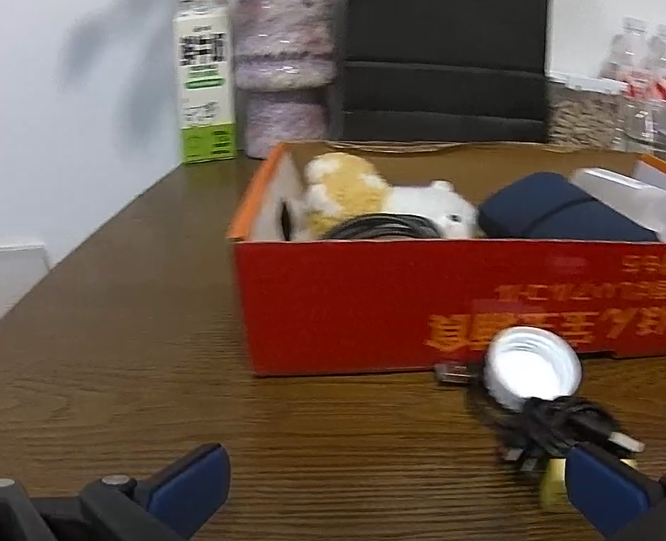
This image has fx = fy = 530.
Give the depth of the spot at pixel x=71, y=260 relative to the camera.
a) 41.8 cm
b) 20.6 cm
a

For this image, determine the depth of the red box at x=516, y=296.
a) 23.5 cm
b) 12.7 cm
a

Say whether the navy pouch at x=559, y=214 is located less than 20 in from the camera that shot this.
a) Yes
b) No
a

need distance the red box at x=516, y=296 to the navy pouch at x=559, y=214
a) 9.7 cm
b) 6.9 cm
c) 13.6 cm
a

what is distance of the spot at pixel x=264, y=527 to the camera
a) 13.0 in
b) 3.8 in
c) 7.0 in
c

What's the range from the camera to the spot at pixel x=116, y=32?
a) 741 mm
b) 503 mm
a

